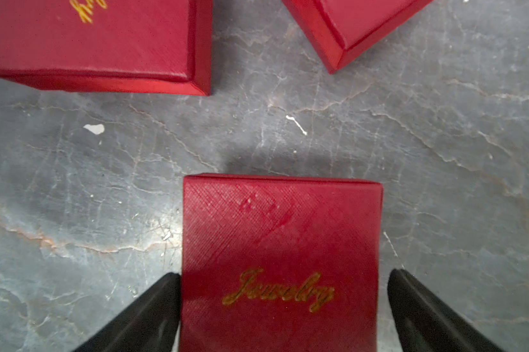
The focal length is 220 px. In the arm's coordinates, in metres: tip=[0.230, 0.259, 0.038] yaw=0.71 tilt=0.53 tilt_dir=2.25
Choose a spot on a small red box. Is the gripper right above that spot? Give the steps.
Small red box: pixel (281, 220)
Where the gripper would land: (287, 281)
Offset right in the picture ≈ -0.003 m
Offset up in the picture ≈ 0.027 m
Picture right, in the arm's axes = (cos(yaw), sin(yaw)) = (cos(0.71), sin(0.71)) = (0.758, 0.652)
Picture up, in the arm's axes = (-sin(yaw), cos(yaw)) = (-0.652, 0.758)
Move = offset right × picture right + offset up × picture up = -0.003 × (0.758, 0.652) + 0.027 × (-0.652, 0.758) = (-0.020, 0.019) m
Target = tip + move = (0.230, 0.259) + (-0.020, 0.019) = (0.210, 0.278) m
Distance to move = √((-0.020)² + 0.019²) = 0.028 m
Lined up (within 0.02 m)? 0.028 ≥ 0.02, so no
